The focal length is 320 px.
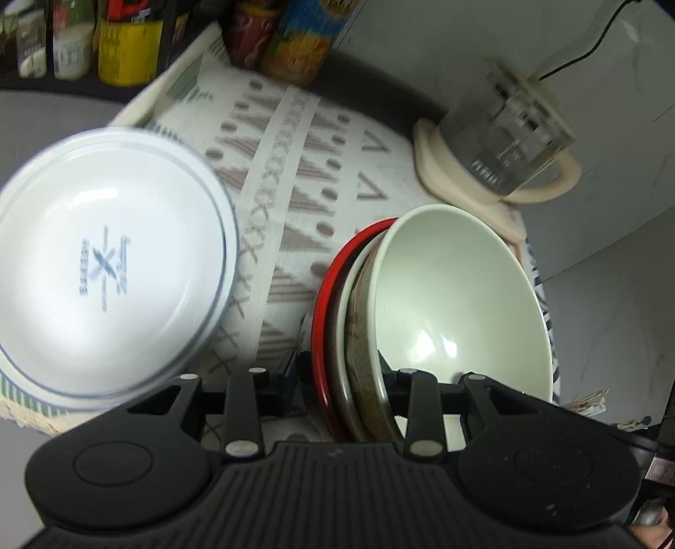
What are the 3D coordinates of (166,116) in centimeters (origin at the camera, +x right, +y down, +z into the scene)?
(-17.2, -17.0, 25.6)

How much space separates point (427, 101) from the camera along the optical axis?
43.6 cm

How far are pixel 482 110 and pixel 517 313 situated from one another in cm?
26.8

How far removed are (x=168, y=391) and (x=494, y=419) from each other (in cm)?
9.4

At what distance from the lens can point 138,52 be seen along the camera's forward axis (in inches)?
7.71

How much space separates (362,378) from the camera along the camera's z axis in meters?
0.108

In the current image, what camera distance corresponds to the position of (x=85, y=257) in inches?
6.45

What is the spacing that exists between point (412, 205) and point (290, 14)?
0.280 metres

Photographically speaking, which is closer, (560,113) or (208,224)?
(208,224)

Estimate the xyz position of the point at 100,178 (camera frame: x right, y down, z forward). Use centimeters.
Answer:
(-17.6, -7.7, 17.9)

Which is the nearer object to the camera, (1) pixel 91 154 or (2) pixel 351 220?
(1) pixel 91 154

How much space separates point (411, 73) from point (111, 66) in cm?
41.7

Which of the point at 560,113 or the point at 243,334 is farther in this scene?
the point at 560,113

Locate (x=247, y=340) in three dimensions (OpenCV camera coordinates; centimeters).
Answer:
(-6.1, 4.2, 21.4)

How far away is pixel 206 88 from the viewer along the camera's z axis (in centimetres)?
29.1

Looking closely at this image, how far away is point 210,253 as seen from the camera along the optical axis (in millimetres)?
186

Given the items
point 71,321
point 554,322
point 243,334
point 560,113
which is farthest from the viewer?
point 554,322

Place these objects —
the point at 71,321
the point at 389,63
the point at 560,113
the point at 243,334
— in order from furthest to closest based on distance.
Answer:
1. the point at 389,63
2. the point at 560,113
3. the point at 243,334
4. the point at 71,321

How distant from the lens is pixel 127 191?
7.49 inches

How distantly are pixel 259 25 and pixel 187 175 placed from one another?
10.28 inches

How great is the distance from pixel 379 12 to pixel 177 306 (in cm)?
44.7

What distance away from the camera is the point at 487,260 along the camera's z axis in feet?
0.593

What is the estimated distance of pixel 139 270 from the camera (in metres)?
0.180
